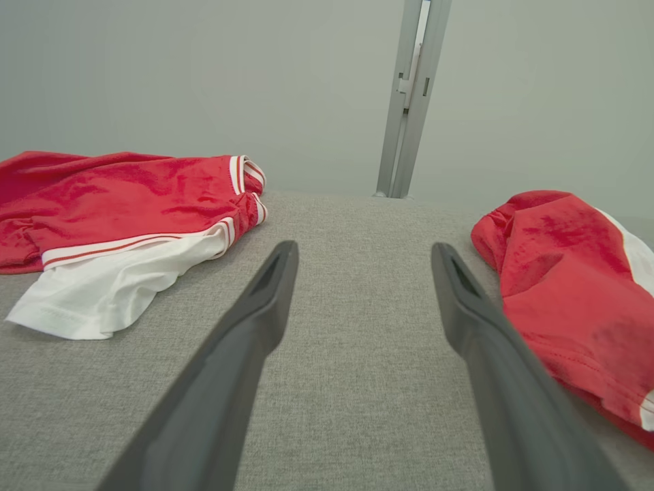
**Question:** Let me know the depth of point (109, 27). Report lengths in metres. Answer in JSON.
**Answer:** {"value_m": 0.598}

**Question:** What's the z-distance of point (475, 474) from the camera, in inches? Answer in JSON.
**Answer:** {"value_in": 6.9}

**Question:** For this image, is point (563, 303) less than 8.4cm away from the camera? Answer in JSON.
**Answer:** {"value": false}

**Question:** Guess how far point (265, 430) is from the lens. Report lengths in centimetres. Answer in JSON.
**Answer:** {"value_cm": 18.9}

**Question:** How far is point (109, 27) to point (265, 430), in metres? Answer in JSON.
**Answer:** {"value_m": 0.737}

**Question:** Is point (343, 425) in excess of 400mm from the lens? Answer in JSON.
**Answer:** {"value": false}

